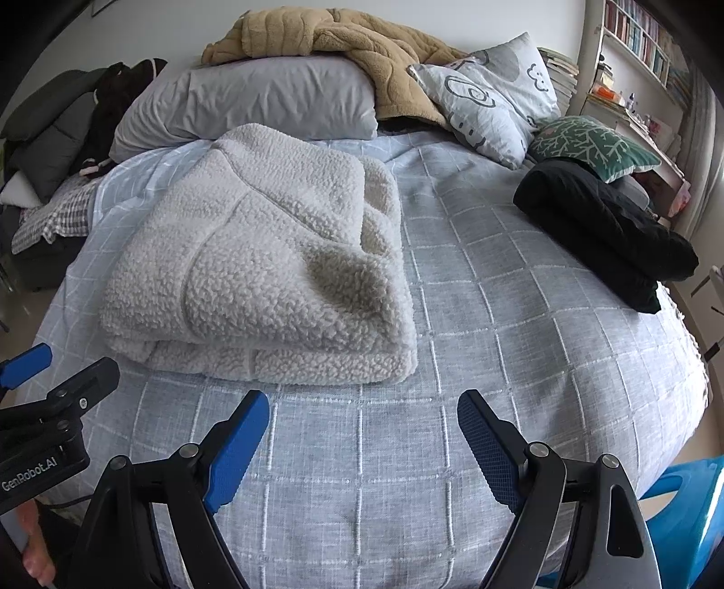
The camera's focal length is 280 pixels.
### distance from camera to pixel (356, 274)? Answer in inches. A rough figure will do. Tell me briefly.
Pixel (356, 274) lies at roughly 6 inches from the camera.

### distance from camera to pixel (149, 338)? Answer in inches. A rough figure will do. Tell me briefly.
Pixel (149, 338) lies at roughly 6 inches from the camera.

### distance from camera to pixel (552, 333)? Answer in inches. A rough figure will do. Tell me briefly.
Pixel (552, 333) lies at roughly 10 inches from the camera.

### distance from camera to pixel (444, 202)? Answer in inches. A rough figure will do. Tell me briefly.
Pixel (444, 202) lies at roughly 16 inches from the camera.

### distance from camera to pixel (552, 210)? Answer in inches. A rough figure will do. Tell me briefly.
Pixel (552, 210) lies at roughly 12 inches from the camera.

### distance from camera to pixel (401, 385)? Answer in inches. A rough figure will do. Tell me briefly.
Pixel (401, 385) lies at roughly 10 inches from the camera.

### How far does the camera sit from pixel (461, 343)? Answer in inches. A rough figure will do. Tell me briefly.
Seen from the camera, pixel (461, 343) lies at a depth of 11 inches.

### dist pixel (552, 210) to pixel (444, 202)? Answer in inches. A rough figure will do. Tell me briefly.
A string stretched from pixel (552, 210) to pixel (444, 202) would measure 7 inches.

